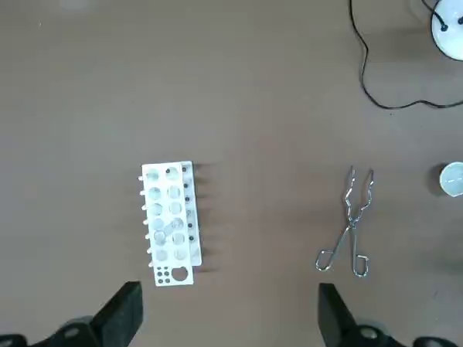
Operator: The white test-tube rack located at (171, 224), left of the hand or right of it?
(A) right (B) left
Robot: B
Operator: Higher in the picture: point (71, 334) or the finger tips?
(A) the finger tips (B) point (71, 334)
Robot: A
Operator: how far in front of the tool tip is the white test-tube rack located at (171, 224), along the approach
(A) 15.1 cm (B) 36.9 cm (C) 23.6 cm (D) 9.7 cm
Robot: B
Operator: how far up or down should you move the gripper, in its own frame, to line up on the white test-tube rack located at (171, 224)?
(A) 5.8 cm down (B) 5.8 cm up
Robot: A
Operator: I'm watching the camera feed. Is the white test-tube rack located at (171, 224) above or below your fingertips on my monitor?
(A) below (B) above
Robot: B
